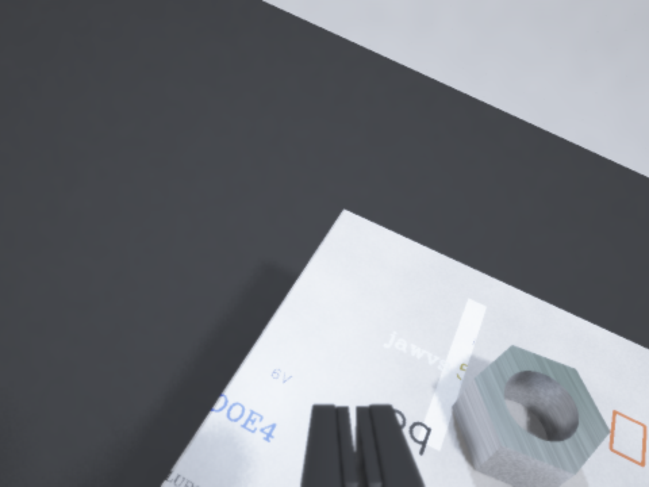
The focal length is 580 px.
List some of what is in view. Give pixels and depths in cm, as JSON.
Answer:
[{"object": "nut", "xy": [546, 402], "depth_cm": 17.0}]

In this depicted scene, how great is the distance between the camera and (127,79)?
0.37 m

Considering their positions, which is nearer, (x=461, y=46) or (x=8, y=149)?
(x=8, y=149)

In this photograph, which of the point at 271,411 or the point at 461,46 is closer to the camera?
the point at 271,411

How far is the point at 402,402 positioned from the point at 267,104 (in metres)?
0.26

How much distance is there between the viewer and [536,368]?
0.543ft

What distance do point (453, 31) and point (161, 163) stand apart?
1871 millimetres

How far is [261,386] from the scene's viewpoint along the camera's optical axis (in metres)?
0.16

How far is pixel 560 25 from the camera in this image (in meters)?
2.19

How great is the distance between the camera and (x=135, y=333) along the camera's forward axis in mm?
248

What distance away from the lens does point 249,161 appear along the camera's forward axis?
13.29 inches

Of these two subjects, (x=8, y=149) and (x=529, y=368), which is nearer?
(x=529, y=368)

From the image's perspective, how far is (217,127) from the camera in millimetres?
352

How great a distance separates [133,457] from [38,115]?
0.21 m

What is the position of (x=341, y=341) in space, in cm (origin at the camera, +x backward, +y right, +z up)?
(-17.9, 0.5, -3.0)

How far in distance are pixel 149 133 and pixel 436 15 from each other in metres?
1.92

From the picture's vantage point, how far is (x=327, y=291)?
0.626ft

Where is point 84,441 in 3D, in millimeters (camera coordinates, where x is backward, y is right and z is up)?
(-214, -90, -74)
